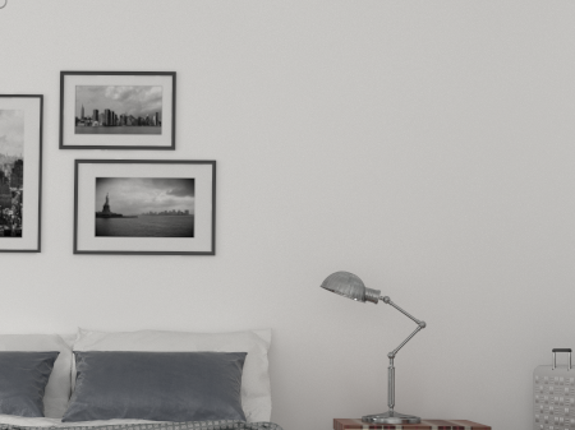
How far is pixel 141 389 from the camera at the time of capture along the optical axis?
16.3 ft

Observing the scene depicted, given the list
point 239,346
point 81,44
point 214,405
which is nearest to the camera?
point 214,405

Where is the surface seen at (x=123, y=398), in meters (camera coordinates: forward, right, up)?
(4.94, -0.73, -0.81)

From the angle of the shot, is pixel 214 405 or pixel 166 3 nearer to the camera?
pixel 214 405

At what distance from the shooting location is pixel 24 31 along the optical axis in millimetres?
5819

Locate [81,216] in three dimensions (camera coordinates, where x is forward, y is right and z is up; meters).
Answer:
(5.72, -1.05, -0.01)

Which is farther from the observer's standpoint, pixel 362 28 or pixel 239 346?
pixel 362 28

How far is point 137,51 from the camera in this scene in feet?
19.2

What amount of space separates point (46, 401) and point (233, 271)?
45.6 inches

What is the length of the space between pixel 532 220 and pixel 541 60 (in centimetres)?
82

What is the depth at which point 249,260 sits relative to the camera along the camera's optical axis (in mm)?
5746

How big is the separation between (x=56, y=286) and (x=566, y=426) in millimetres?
2551

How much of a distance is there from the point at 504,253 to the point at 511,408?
0.79m

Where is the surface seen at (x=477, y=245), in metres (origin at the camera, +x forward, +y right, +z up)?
(5.82, 0.96, -0.16)

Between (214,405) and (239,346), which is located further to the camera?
(239,346)

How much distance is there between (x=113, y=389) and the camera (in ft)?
16.3

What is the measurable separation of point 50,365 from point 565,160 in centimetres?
278

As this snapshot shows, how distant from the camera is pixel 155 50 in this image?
585cm

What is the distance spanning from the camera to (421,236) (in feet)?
19.1

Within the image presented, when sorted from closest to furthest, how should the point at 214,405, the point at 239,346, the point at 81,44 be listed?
1. the point at 214,405
2. the point at 239,346
3. the point at 81,44

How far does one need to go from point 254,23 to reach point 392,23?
705mm

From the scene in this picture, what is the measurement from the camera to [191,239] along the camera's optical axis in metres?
5.74

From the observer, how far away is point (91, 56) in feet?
19.1
